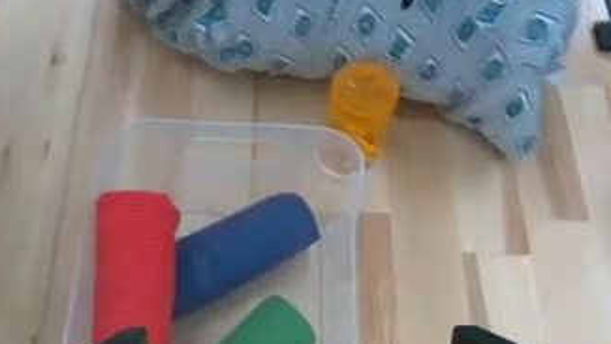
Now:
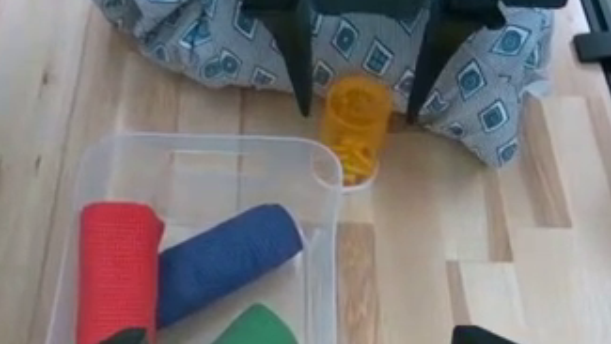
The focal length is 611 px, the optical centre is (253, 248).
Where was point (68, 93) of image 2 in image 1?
[78, 74]
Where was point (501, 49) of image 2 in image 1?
[526, 38]
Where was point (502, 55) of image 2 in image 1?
[527, 44]
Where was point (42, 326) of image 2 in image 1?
[53, 314]
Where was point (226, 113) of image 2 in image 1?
[239, 97]
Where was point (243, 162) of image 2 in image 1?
[257, 150]
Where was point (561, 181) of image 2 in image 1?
[579, 173]
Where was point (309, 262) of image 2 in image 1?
[324, 252]
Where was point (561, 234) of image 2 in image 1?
[578, 227]
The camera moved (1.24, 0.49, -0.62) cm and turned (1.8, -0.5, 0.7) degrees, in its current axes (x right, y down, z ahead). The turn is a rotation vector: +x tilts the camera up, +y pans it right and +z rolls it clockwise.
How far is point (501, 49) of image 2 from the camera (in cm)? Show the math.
In image 1: (526, 38)
Lens distortion: small
Corrected for the turn = (526, 38) rotated by (-1.8, 0.5, -0.7) degrees = (527, 55)
Parallax in x = 527 - 501 = 26 px
Pixels from centre = 527 - 253 = 274 px
Depth = (focal length * move right - pixels from centre * move ahead) / parallax = (611 * 1.24 - 274 * (-0.62)) / 26 = (757.64 - (-169.88)) / 26 = 927.52 / 26 = 35.7 cm
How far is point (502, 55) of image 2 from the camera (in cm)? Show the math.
In image 1: (527, 44)
Lens distortion: small
Corrected for the turn = (527, 44) rotated by (-1.8, 0.5, -0.7) degrees = (528, 61)
Parallax in x = 528 - 502 = 26 px
Pixels from centre = 528 - 253 = 275 px
Depth = (focal length * move right - pixels from centre * move ahead) / parallax = (611 * 1.24 - 275 * (-0.62)) / 26 = (757.64 - (-170.5)) / 26 = 928.14 / 26 = 35.7 cm
